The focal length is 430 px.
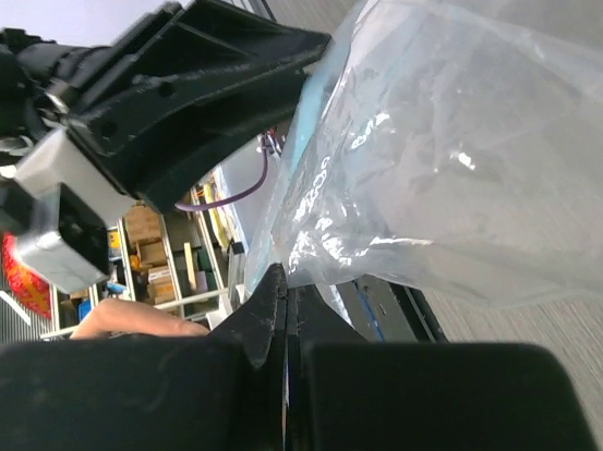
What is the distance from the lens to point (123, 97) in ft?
0.638

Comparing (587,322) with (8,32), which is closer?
(587,322)

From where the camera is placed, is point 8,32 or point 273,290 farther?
point 8,32

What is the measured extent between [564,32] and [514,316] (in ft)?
0.512

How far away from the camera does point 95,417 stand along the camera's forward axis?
31mm

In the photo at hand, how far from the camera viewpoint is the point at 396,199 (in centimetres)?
23.2

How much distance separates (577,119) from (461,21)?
74 mm

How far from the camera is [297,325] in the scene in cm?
9.0

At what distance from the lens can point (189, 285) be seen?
403.6 cm

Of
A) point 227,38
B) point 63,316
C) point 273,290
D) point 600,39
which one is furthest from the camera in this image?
point 63,316

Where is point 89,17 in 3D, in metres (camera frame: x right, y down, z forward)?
(-0.351, -0.345, 0.697)

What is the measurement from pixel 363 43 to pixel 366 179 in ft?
0.231

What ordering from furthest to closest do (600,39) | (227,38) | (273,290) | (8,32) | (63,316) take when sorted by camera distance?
(63,316) → (8,32) → (227,38) → (600,39) → (273,290)

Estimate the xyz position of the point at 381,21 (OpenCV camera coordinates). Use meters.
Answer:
(0.042, -0.107, 0.222)

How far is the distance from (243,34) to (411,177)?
0.388 feet

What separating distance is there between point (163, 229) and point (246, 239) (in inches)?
137.70

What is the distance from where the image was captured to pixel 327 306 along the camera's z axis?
0.101 m

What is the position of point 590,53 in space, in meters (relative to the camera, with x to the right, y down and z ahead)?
(0.122, -0.072, 0.178)

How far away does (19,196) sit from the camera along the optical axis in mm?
199

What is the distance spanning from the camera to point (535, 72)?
19.4 cm

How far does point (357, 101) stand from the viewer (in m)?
0.220

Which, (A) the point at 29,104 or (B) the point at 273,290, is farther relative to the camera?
(A) the point at 29,104
